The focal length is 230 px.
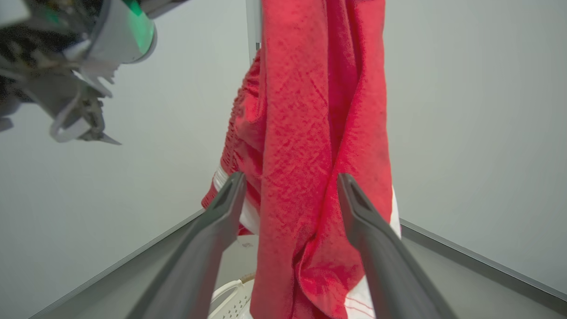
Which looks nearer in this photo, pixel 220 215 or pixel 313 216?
pixel 220 215

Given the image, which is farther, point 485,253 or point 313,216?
point 485,253

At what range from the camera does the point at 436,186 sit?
55.6cm

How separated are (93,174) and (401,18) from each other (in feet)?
2.25

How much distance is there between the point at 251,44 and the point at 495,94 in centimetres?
55.3

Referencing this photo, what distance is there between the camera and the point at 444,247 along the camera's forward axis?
64.9 centimetres

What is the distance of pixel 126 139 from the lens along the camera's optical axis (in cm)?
45.4

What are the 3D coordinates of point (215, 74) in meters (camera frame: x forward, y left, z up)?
(0.555, 0.165, 0.206)

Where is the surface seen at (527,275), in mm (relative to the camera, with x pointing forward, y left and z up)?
(498, -566, -268)

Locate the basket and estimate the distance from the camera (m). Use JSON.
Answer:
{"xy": [229, 304], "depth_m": 0.428}

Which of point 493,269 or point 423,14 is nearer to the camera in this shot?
point 423,14

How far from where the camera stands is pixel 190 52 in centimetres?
48.8

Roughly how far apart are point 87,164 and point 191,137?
0.22m

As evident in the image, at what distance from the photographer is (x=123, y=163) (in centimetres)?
46.6

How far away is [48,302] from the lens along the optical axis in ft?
1.45

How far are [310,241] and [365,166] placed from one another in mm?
53

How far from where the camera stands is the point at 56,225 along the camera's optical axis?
40.9 centimetres

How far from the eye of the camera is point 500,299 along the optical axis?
534 millimetres
